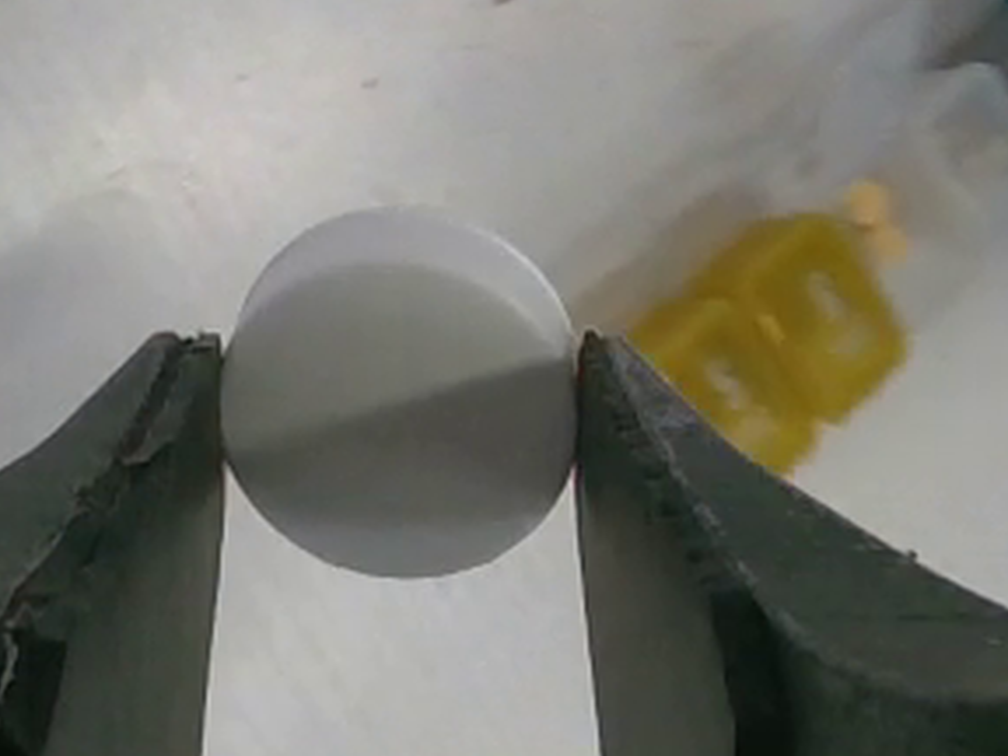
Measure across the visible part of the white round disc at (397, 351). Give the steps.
Actual size ≈ 3.8 cm
Edges: (397, 211), (397, 575)
Apparent size = 575 - 211 = 364 px
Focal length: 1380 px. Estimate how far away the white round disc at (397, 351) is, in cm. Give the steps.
Depth = focal length · actual size / apparent size = 1380 · 3.8 / 364 = 14.4 cm
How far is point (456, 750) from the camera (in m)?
0.281
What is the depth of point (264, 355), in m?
0.138
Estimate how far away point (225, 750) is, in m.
0.263
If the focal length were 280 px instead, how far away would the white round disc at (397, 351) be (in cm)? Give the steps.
Depth = focal length · actual size / apparent size = 280 · 3.8 / 364 = 2.9 cm
